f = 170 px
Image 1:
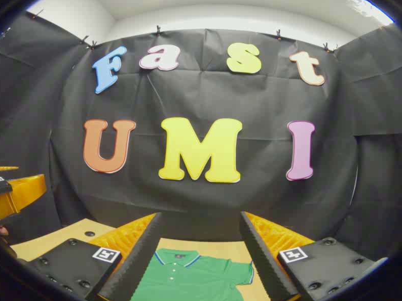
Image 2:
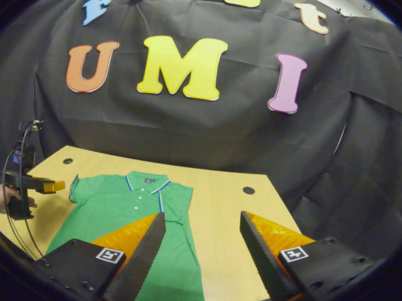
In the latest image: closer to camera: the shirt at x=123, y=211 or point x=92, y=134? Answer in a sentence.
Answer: Between the shirt at x=123, y=211 and point x=92, y=134, the one closer to the camera is the shirt at x=123, y=211.
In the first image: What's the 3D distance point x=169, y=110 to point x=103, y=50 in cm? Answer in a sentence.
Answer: Taking depth into account, point x=169, y=110 and point x=103, y=50 are 81.1 cm apart.
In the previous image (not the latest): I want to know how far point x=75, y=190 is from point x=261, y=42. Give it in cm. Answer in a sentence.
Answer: Measured point to point, point x=75, y=190 and point x=261, y=42 are 150.4 cm apart.
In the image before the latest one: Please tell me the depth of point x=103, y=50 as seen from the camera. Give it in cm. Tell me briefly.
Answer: Point x=103, y=50 is at a depth of 78.1 cm.
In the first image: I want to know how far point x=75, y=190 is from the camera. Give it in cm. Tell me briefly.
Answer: The distance between the lens and point x=75, y=190 is 69.1 cm.
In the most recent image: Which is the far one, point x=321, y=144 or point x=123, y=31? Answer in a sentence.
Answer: Comparing how far point x=321, y=144 and point x=123, y=31 are from the camera, the farther is point x=321, y=144.
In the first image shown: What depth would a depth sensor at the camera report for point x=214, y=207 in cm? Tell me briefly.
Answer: Along the camera's viewing axis, point x=214, y=207 is 67.5 cm out.
